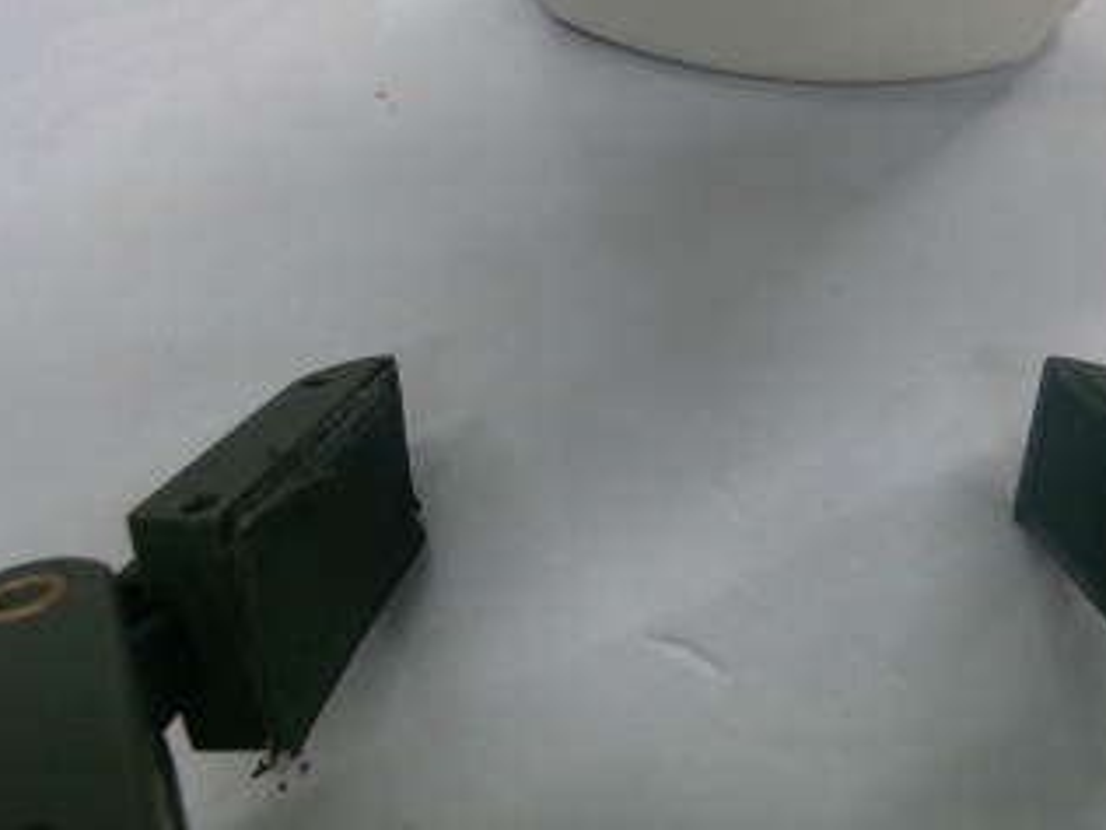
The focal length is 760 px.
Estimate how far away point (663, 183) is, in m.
0.124
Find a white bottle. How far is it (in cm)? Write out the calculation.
Location: (813, 29)
Endpoints: (596, 36), (1048, 36)
Apparent size = 1048 - 596 = 452 px
True size ≈ 8.1 cm
Depth = focal length · true size / apparent size = 760 · 8.1 / 452 = 13.6 cm
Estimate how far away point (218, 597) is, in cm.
6.0
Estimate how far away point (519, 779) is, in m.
0.088
